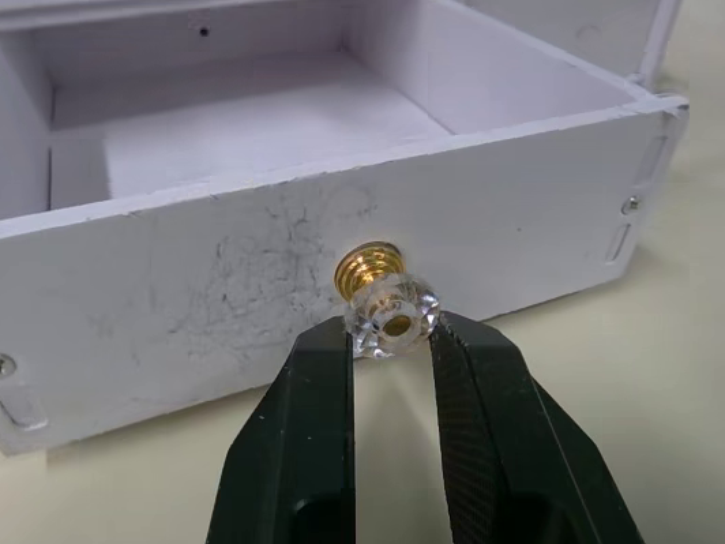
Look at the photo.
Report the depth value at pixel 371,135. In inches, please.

Somewhere near 7.2 inches.

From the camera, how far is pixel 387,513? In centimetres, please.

8.2 centimetres or so.

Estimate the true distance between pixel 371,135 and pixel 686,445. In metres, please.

roughly 0.127 metres

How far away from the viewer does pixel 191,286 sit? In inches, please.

Somewhere near 3.6 inches.

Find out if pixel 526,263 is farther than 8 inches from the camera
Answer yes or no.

no

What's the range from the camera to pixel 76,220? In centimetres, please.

Somewhere near 7.9 centimetres.

